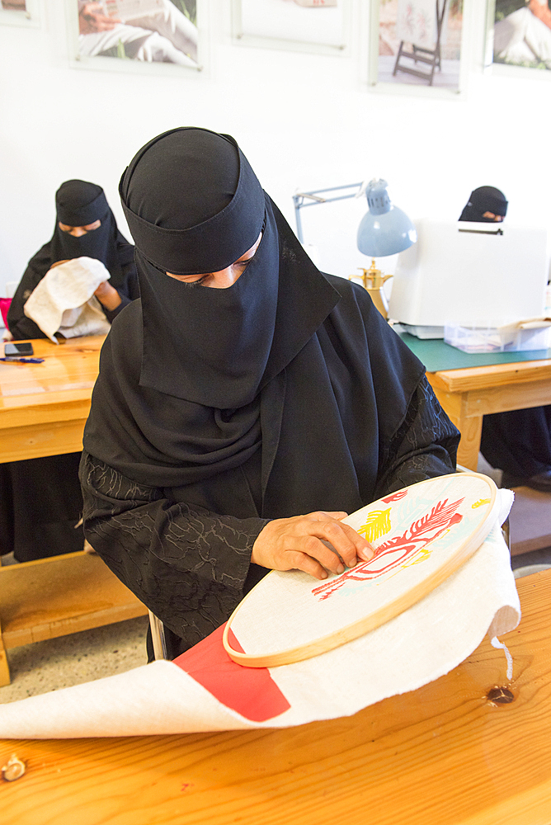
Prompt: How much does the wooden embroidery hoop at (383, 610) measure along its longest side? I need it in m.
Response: 0.31

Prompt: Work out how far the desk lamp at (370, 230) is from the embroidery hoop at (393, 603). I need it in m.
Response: 1.61

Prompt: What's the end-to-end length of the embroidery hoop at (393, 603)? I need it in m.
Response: 0.35

